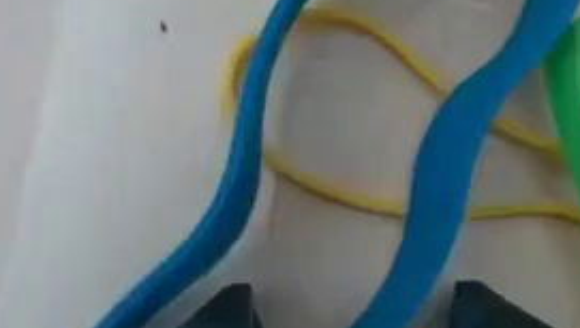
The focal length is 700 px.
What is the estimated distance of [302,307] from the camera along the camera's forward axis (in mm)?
106

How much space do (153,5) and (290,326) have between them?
0.057 metres

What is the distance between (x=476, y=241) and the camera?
0.107m

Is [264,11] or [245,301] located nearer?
[245,301]

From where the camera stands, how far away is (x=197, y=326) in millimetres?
87

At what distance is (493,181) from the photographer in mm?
108

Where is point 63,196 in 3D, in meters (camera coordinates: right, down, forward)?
(-0.036, 0.005, 0.112)

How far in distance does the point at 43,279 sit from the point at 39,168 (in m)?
0.018

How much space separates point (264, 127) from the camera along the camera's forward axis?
0.113m

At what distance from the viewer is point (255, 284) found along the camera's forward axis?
0.351ft

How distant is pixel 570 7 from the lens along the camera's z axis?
0.107m

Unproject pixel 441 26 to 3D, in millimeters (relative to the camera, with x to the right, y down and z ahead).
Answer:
(25, -22, 115)

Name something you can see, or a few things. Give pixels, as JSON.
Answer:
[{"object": "blue band", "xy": [474, 103]}]

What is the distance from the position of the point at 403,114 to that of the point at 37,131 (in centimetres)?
5.9

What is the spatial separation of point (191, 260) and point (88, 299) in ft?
0.059

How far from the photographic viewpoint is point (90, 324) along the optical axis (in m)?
0.107
